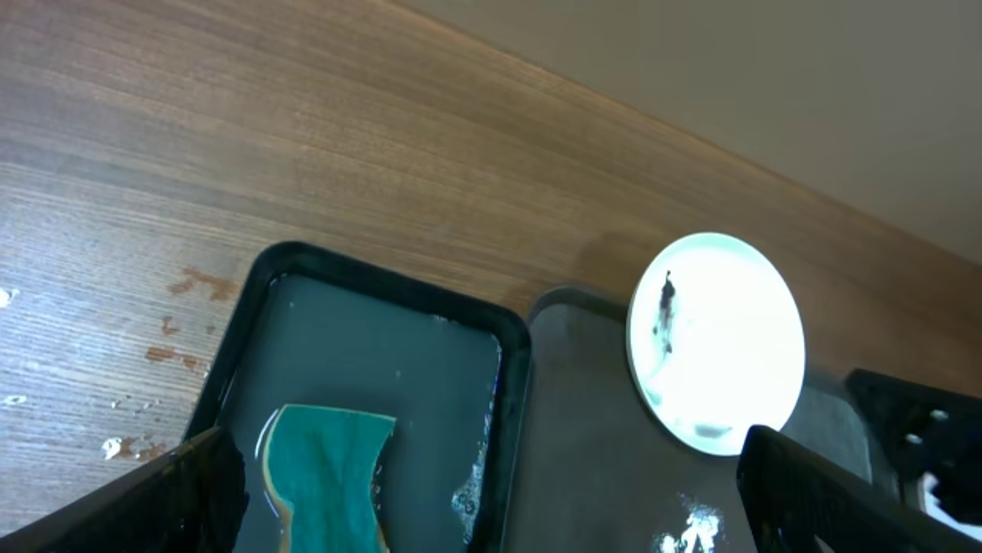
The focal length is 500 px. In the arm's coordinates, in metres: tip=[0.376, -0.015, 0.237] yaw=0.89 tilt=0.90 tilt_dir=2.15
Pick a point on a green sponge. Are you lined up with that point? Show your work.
Green sponge: at (326, 440)
Where the gripper would land, going straight down: (351, 468)
Offset right in the picture ≈ -0.016 m
Offset up in the picture ≈ 0.014 m
Picture right, in the arm's axes = (cos(yaw), sin(yaw)) = (cos(0.89), sin(0.89)) = (0.629, 0.777)
Picture up, in the arm's axes = (-sin(yaw), cos(yaw)) = (-0.777, 0.629)
Move = offset right × picture right + offset up × picture up = -0.016 × (0.629, 0.777) + 0.014 × (-0.777, 0.629) = (-0.021, -0.004) m
Target = tip + move = (0.376, -0.015) + (-0.021, -0.004) = (0.355, -0.019) m
Length of the move = √((-0.021)² + (-0.004)²) = 0.021 m
Lined up (within 0.02 m)? 0.021 ≥ 0.02, so no
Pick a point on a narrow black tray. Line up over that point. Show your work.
Narrow black tray: at (353, 337)
Where the gripper would land, going straight down: (351, 468)
Offset right in the picture ≈ -0.004 m
Offset up in the picture ≈ 0.084 m
Picture right, in the arm's axes = (cos(yaw), sin(yaw)) = (cos(0.89), sin(0.89)) = (0.629, 0.777)
Picture up, in the arm's axes = (-sin(yaw), cos(yaw)) = (-0.777, 0.629)
Move = offset right × picture right + offset up × picture up = -0.004 × (0.629, 0.777) + 0.084 × (-0.777, 0.629) = (-0.068, 0.050) m
Target = tip + move = (0.376, -0.015) + (-0.068, 0.050) = (0.308, 0.035) m
Length of the move = √((-0.068)² + 0.050²) = 0.084 m
Already lined up (within 0.02 m)? 0.084 ≥ 0.02, so no
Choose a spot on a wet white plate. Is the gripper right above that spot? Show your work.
Wet white plate: at (714, 346)
Where the gripper would land, going straight down: (351, 468)
Offset right in the picture ≈ 0.304 m
Offset up in the picture ≈ 0.106 m
Picture right, in the arm's axes = (cos(yaw), sin(yaw)) = (cos(0.89), sin(0.89)) = (0.629, 0.777)
Picture up, in the arm's axes = (-sin(yaw), cos(yaw)) = (-0.777, 0.629)
Move = offset right × picture right + offset up × picture up = 0.304 × (0.629, 0.777) + 0.106 × (-0.777, 0.629) = (0.109, 0.303) m
Target = tip + move = (0.376, -0.015) + (0.109, 0.303) = (0.485, 0.288) m
Length of the move = √(0.109² + 0.303²) = 0.322 m
Lined up (within 0.02 m)? 0.322 ≥ 0.02, so no
